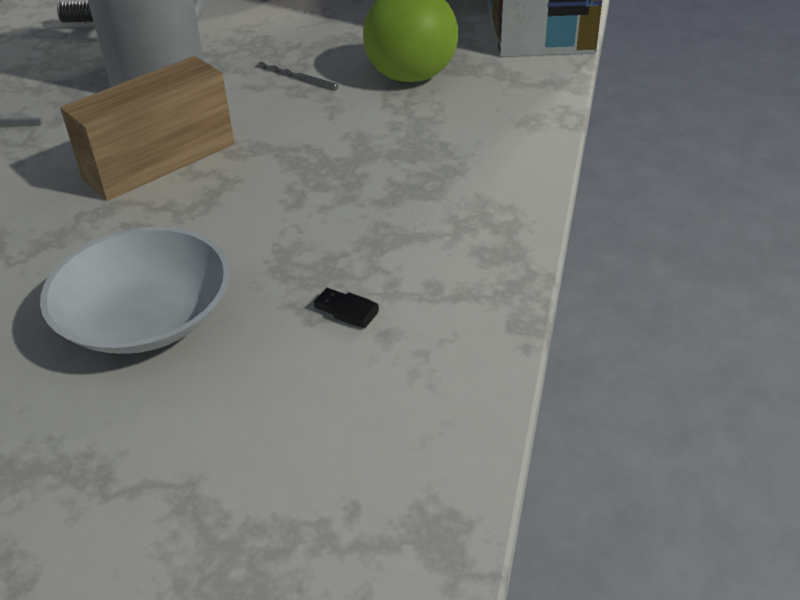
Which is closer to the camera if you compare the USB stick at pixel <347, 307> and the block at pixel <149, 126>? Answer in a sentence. When the USB stick at pixel <347, 307> and the block at pixel <149, 126> are compared by distance to the camera, the closer is the USB stick.
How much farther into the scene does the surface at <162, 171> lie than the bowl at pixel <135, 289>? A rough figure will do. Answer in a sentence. The extra depth of the surface at <162, 171> over the bowl at pixel <135, 289> is 0.08 meters.
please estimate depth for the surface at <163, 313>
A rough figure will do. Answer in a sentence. The surface at <163, 313> appears at a camera distance of 0.44 meters.
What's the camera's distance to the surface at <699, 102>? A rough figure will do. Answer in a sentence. From the viewpoint of this photo, the surface at <699, 102> is 1.88 meters away.
